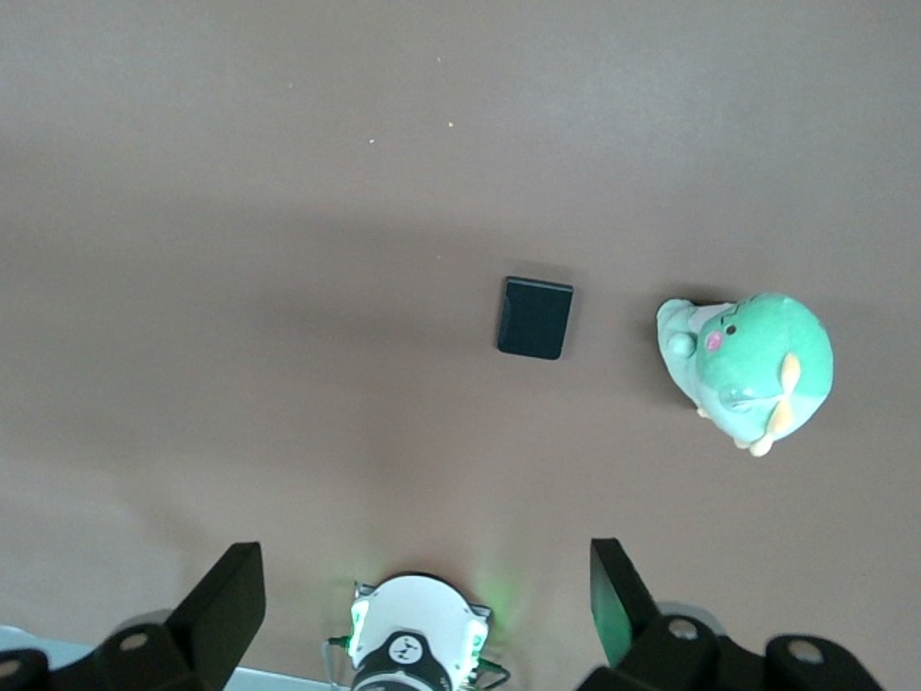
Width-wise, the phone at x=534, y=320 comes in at 7.5 centimeters.
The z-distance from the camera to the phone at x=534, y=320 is 60.9 centimeters.
